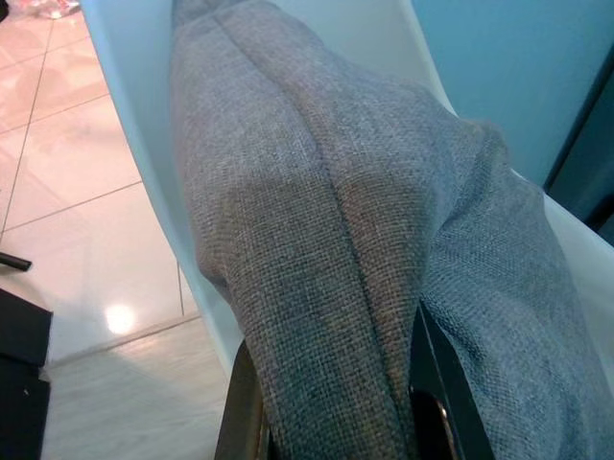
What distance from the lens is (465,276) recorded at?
107mm

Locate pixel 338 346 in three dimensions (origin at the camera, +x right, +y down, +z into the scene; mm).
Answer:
(4, 19, 63)

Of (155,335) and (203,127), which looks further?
(155,335)

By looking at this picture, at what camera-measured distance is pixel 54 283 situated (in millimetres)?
977

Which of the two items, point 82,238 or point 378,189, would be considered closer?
point 378,189

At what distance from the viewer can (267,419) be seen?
6.0cm

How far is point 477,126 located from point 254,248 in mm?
105

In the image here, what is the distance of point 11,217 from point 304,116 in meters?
1.362

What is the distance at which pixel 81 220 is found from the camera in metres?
1.089

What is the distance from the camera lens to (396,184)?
79 mm

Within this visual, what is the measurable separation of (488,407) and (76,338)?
100.9 centimetres

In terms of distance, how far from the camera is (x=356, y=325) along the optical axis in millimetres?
64

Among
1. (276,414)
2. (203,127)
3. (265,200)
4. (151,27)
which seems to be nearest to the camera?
(276,414)

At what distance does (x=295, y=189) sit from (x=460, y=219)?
6.4cm

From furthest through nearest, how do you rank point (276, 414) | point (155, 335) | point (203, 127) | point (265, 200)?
point (155, 335), point (203, 127), point (265, 200), point (276, 414)

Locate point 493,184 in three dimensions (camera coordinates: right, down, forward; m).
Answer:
(0.062, -0.015, 0.134)

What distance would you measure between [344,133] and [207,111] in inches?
2.22

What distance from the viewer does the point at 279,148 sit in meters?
0.094

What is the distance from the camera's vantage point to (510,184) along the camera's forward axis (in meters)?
0.138

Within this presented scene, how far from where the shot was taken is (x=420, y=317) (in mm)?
76

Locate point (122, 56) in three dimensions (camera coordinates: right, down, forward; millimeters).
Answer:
(-137, -125, 283)

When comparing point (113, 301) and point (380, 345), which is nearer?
point (380, 345)

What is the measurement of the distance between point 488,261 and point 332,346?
0.074 m
